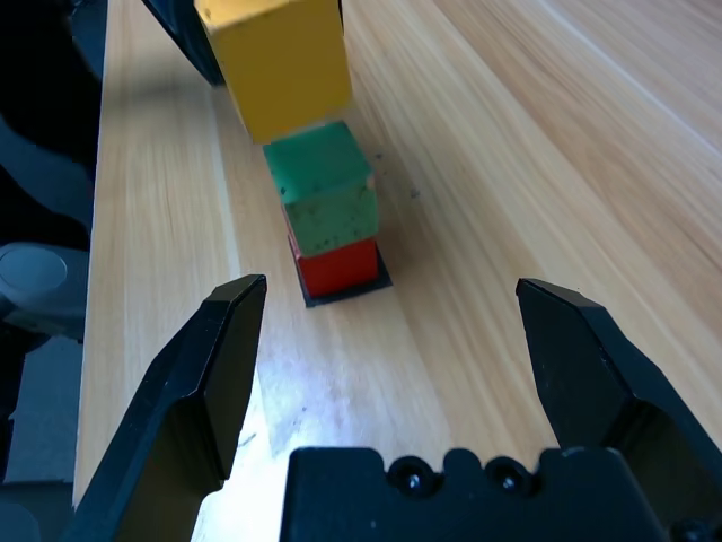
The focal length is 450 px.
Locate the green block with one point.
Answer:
(325,190)

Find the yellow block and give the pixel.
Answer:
[283, 59]

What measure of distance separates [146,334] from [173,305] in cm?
2.1

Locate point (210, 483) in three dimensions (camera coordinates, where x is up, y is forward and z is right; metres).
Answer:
(-0.044, 0.092, -0.030)

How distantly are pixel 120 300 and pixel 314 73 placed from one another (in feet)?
0.611

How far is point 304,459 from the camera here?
6.2 centimetres

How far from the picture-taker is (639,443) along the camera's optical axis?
0.082 m

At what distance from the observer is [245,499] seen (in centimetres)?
18.9

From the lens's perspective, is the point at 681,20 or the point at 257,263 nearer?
the point at 257,263

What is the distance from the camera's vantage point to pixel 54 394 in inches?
36.76

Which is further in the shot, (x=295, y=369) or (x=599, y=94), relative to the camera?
(x=599, y=94)

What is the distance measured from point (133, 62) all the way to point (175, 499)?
437 millimetres

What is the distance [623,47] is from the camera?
34.8cm

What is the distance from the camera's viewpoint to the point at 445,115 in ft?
1.065

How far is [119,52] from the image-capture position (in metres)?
0.418

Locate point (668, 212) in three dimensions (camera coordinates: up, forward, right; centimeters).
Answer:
(3.3, 25.1, 17.9)

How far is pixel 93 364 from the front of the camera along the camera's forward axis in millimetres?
234

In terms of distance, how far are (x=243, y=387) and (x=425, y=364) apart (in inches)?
5.04

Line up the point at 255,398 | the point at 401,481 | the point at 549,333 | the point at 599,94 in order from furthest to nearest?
the point at 599,94
the point at 255,398
the point at 549,333
the point at 401,481
